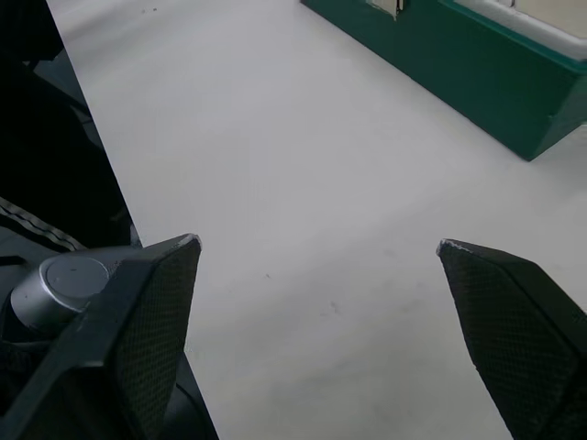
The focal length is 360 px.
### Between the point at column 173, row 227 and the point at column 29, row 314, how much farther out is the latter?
Around 119 millimetres deeper.

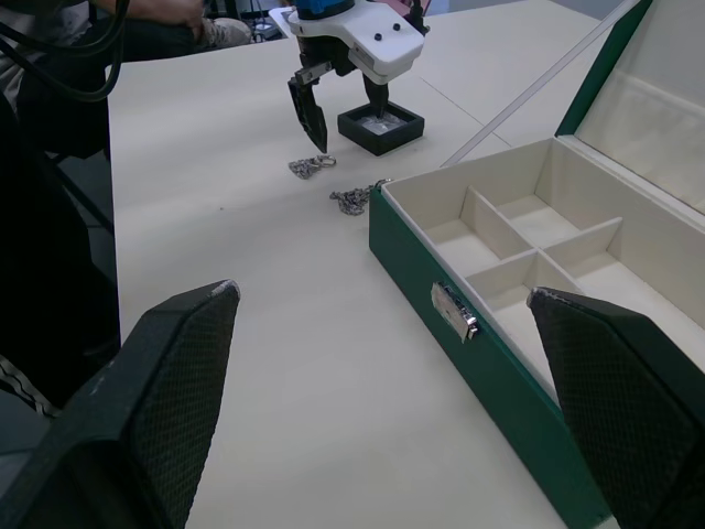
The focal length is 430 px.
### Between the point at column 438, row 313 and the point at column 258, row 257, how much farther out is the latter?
Around 73 millimetres deeper.

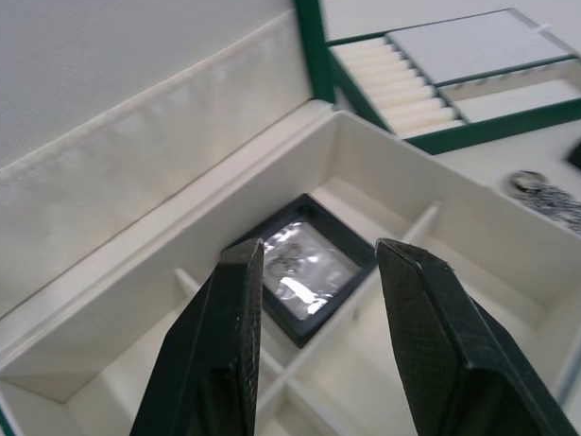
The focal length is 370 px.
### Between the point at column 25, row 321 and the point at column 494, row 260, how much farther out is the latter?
Around 54 millimetres deeper.

